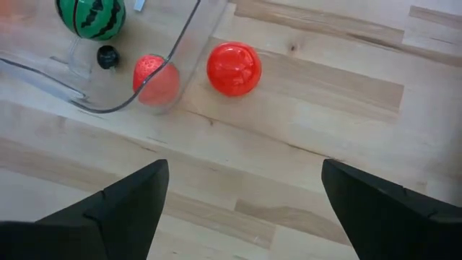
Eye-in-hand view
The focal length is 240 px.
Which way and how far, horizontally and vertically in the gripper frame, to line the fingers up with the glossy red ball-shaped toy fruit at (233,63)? Left 0.7 cm and up 3.5 cm.
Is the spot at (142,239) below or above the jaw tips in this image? Below.
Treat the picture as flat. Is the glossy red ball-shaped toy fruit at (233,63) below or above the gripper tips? Above.
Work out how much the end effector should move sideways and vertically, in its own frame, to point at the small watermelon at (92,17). Left 14.0 cm and up 7.7 cm.
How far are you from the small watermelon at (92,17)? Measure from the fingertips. 21.6 cm.
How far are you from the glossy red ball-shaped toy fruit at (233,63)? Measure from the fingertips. 13.9 cm.
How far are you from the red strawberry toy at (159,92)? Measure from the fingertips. 15.3 cm.
